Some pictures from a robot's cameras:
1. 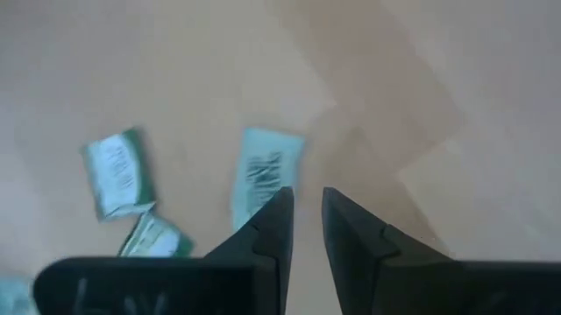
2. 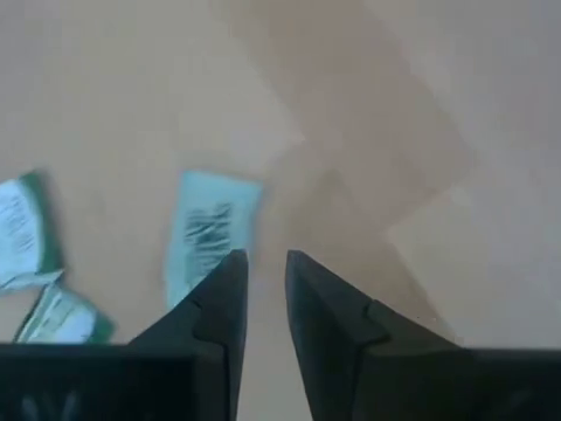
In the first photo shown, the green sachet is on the left.
